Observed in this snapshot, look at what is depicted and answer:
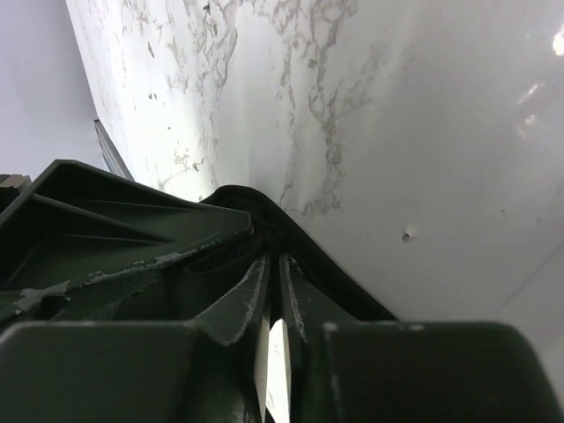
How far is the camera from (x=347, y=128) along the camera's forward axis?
0.100 m

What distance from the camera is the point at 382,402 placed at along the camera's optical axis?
34 millimetres

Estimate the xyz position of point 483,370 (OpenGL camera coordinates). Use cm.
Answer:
(1.9, -1.5, -3.1)

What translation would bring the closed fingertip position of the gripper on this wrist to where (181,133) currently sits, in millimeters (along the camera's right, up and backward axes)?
(-63, 73, -78)

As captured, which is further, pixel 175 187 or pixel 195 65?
pixel 175 187

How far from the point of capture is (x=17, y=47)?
49.0cm

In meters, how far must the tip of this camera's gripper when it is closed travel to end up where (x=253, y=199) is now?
0.030

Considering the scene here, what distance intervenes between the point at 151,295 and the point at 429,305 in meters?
0.104

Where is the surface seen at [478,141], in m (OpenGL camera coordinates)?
(0.040, 0.014, -0.070)

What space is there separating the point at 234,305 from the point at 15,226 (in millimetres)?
75

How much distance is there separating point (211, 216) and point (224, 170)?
1.90 inches

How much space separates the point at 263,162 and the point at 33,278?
9.2 centimetres

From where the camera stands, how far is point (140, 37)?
0.234 m

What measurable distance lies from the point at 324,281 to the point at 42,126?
64.5 centimetres

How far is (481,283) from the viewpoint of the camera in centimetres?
7.9

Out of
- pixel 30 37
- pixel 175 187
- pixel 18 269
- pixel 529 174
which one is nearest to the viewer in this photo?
pixel 529 174

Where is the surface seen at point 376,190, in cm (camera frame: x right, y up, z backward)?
(2.7, 0.6, -9.8)

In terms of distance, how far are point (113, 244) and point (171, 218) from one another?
0.025m

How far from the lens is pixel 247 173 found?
16.4cm

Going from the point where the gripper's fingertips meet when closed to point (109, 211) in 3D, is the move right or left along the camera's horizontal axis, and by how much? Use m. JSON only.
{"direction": "left", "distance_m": 0.066}

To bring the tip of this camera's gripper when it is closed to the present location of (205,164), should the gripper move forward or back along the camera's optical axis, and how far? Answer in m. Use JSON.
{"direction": "forward", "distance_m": 0.059}

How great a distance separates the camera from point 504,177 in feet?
0.222

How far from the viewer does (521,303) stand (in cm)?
7.3

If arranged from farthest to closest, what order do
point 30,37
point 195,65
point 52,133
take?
1. point 52,133
2. point 30,37
3. point 195,65

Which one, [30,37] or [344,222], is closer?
[344,222]

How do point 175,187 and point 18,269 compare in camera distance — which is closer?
point 18,269

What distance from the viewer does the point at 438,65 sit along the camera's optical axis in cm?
7.1
